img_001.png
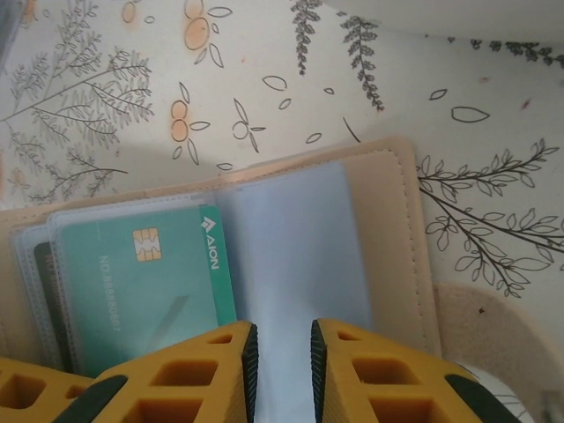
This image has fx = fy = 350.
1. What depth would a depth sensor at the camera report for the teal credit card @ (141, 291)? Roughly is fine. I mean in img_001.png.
Close to 5 inches.
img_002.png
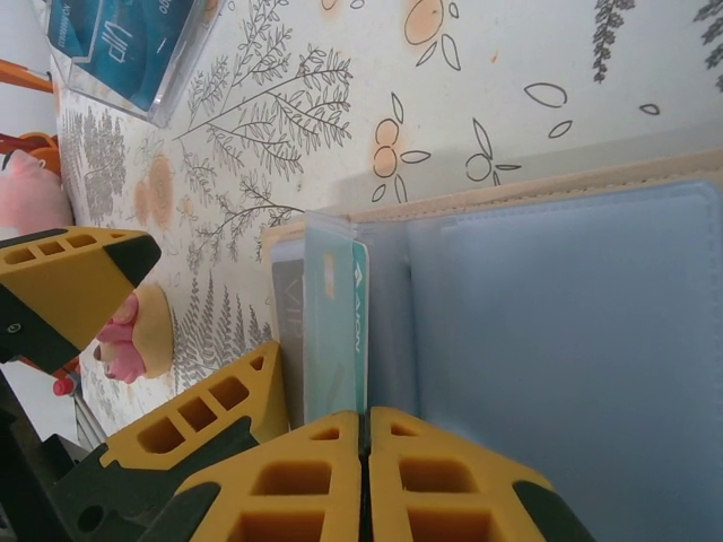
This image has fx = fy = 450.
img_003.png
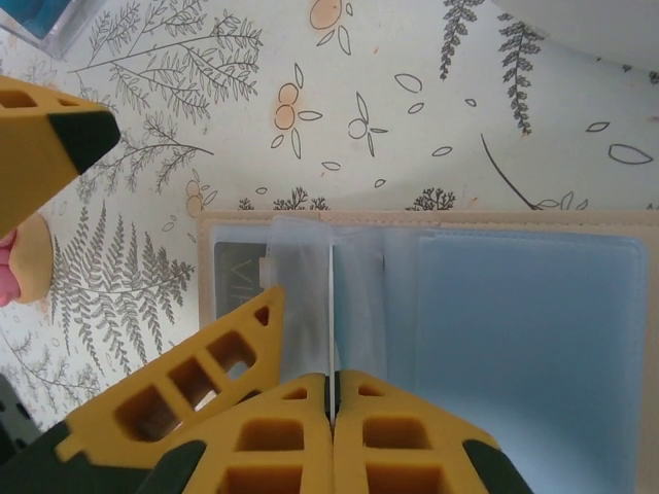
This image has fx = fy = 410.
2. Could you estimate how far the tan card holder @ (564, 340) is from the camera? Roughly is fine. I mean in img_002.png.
4 inches from the camera.
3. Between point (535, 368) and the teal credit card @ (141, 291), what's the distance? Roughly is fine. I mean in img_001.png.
The distance is about 5 inches.
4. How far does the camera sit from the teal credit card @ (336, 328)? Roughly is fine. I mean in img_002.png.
Roughly 5 inches from the viewpoint.
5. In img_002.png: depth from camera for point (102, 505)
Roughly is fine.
4 inches from the camera.
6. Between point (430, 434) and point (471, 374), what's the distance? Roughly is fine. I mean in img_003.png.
They're about 2 inches apart.
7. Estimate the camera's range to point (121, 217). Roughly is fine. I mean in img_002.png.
Roughly 14 inches.
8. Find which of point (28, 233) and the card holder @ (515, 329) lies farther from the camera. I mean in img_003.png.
Probably point (28, 233).
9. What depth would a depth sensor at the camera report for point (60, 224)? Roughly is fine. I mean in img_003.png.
Point (60, 224) sits about 10 inches away.
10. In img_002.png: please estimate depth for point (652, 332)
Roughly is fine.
The camera is 3 inches from point (652, 332).
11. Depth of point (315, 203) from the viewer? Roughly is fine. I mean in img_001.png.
The camera is 4 inches from point (315, 203).
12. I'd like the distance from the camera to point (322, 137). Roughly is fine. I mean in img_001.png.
4 inches from the camera.
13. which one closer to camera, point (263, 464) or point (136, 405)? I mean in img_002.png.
Point (263, 464) is closer.
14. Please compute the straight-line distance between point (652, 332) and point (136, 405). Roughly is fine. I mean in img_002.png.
approx 15 inches
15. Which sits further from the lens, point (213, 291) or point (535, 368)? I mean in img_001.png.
Point (213, 291) sits farther back.
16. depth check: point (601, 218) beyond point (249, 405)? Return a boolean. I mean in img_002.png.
False
